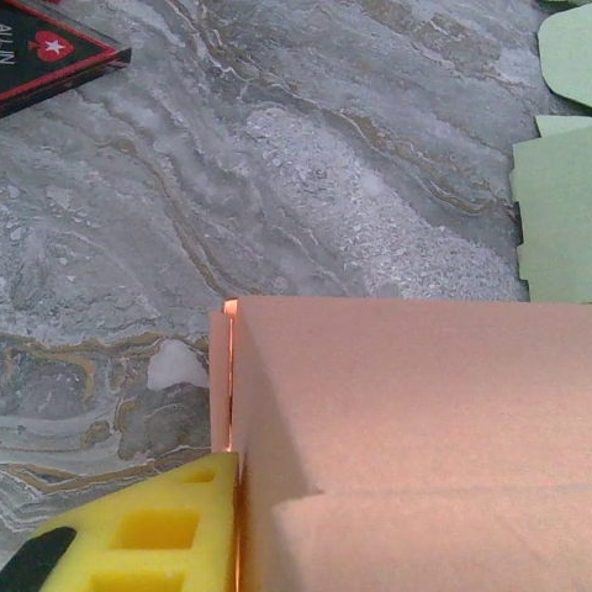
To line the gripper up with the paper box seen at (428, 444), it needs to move 0.9 inches right.
